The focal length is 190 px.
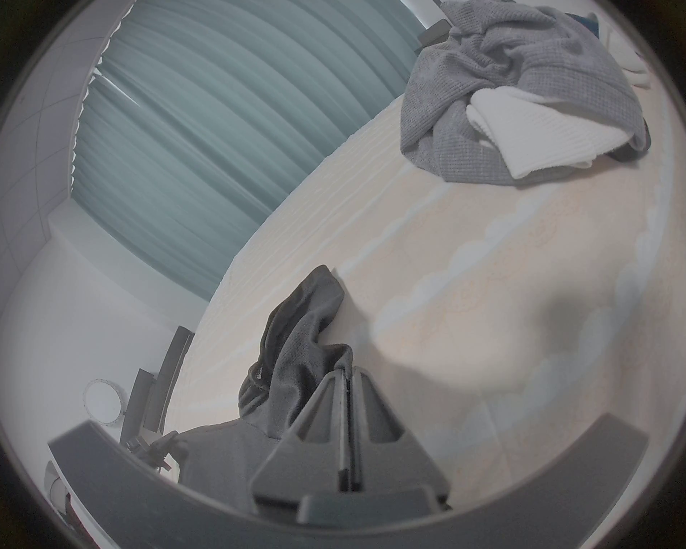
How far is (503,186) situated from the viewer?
0.10 m

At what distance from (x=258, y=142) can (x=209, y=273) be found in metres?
1.47

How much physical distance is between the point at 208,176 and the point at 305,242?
1.43 m

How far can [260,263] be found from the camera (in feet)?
1.52

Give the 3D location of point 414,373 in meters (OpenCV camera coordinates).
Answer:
(0.038, 0.052, 0.088)

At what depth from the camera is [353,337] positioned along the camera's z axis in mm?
129

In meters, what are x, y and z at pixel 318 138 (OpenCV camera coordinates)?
(-0.159, -0.883, 1.041)

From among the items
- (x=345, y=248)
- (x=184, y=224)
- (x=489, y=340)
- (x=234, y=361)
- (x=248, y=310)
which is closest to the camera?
(x=489, y=340)

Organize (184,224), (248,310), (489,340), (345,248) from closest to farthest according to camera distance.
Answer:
(489,340), (345,248), (248,310), (184,224)

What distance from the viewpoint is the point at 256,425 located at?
128mm

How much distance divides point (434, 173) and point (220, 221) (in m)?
1.71

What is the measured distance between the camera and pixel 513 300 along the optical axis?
7.0 cm

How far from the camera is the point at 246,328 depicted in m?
0.29

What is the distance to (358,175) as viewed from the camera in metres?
0.32

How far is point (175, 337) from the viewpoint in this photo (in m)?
1.59

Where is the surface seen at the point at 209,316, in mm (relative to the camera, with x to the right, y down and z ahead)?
(-582, 185, 698)

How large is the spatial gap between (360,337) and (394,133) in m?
0.41

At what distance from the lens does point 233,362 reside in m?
0.26

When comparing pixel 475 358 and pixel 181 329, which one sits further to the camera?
pixel 181 329

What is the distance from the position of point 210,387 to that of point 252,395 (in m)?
0.24

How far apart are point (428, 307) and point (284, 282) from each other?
0.22 m

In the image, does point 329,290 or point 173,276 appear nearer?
point 329,290

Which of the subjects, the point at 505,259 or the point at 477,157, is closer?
the point at 505,259
